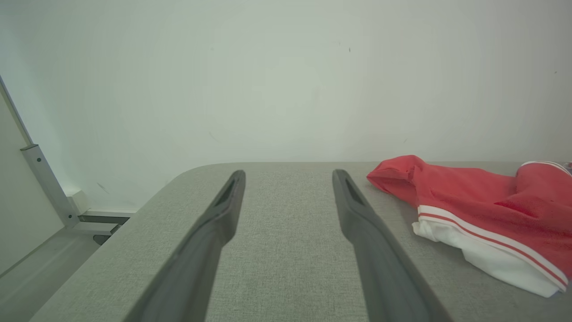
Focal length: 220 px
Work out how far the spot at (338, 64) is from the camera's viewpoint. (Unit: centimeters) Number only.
57.5

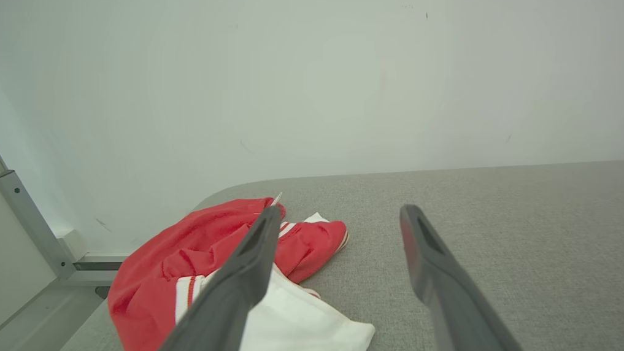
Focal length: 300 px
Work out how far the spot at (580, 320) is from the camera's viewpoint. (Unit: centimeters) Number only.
19.6

